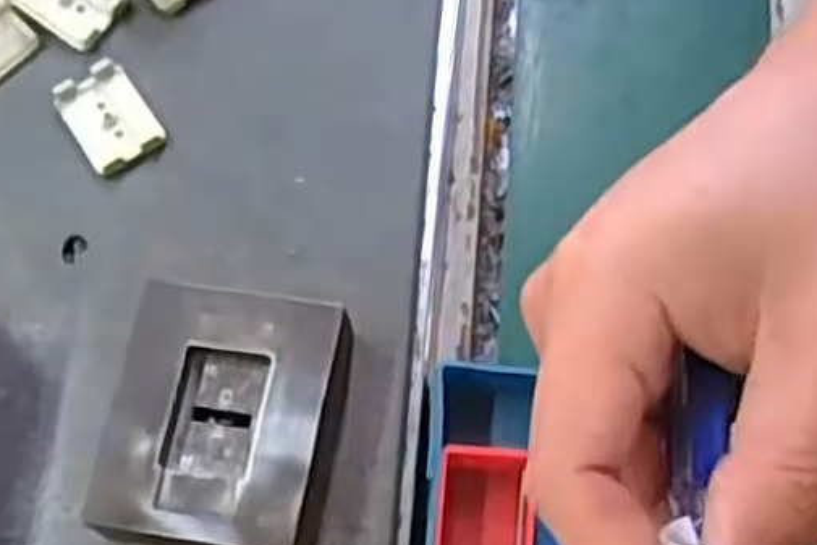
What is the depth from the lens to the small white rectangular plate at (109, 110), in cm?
44.0
